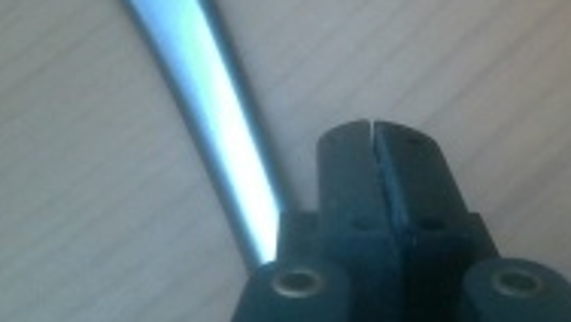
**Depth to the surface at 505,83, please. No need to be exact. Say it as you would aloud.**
Twelve centimetres

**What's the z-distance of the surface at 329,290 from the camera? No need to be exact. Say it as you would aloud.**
Seven centimetres

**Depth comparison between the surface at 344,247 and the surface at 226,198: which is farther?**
The surface at 226,198

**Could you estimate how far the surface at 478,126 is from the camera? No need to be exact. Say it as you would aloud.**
Twelve centimetres

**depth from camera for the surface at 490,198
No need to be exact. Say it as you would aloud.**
Eleven centimetres

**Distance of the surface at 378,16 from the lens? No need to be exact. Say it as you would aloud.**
Twelve centimetres

